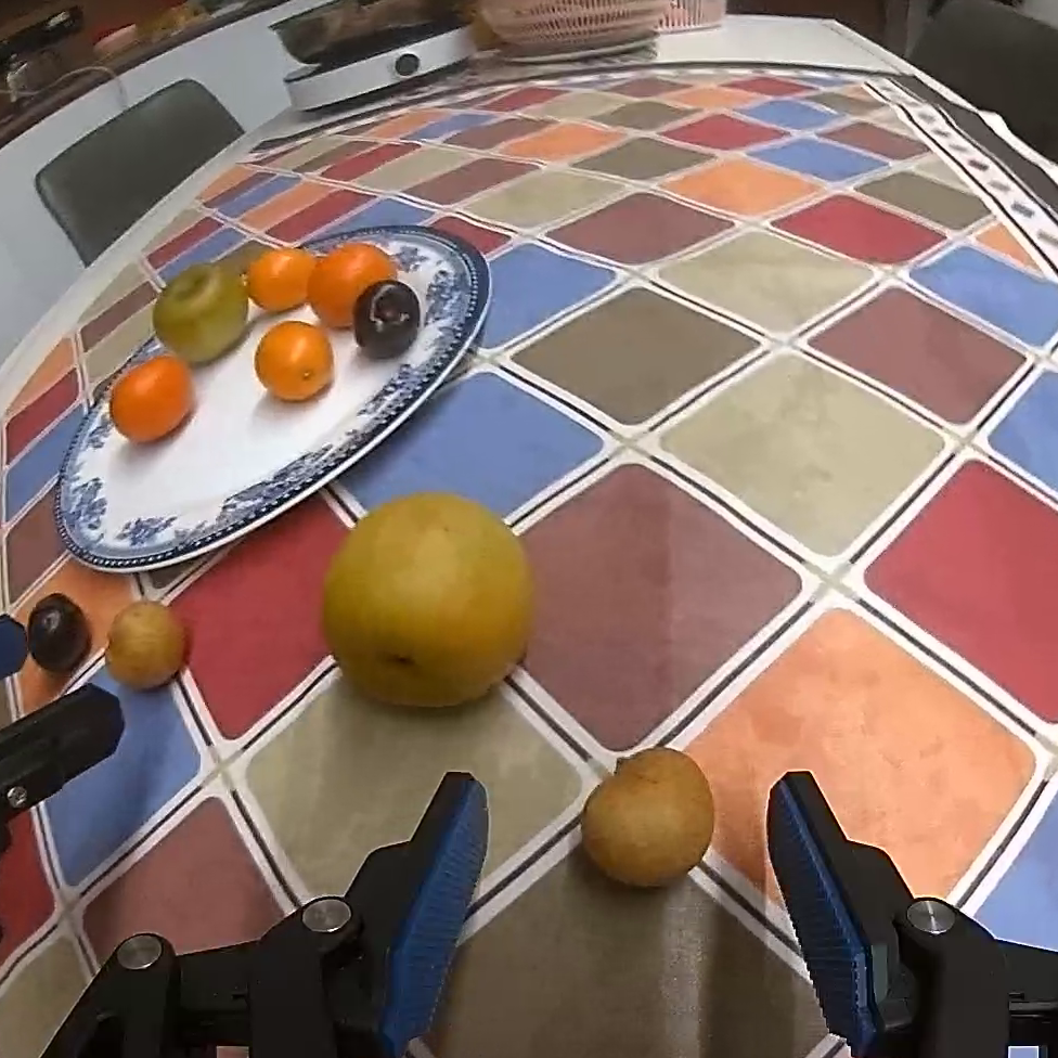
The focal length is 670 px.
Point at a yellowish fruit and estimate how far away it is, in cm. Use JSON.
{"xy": [427, 592], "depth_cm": 12.6}
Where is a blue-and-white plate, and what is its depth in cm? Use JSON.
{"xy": [131, 504], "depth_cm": 20.5}
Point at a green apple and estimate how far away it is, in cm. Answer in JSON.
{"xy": [204, 304], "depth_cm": 23.2}
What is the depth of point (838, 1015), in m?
0.07
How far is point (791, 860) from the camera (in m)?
0.10
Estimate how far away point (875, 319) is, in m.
0.23
